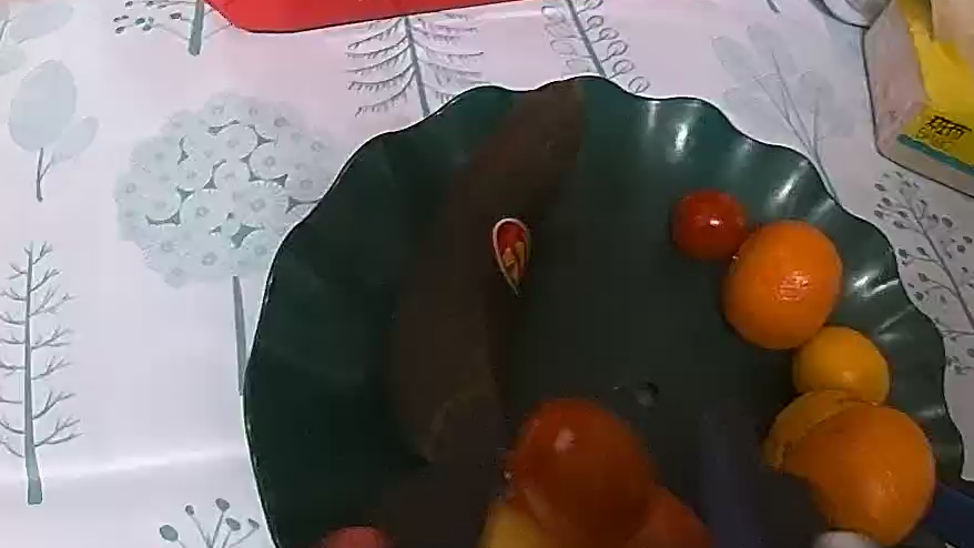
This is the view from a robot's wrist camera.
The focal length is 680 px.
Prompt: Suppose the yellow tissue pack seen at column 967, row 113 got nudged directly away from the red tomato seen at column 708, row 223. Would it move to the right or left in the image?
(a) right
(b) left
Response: (a) right

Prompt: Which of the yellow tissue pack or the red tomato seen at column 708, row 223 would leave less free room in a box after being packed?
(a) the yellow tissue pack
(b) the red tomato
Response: (a) the yellow tissue pack

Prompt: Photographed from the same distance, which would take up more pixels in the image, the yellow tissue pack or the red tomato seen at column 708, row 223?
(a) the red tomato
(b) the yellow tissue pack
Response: (b) the yellow tissue pack

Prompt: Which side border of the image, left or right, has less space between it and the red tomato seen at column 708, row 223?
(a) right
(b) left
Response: (a) right

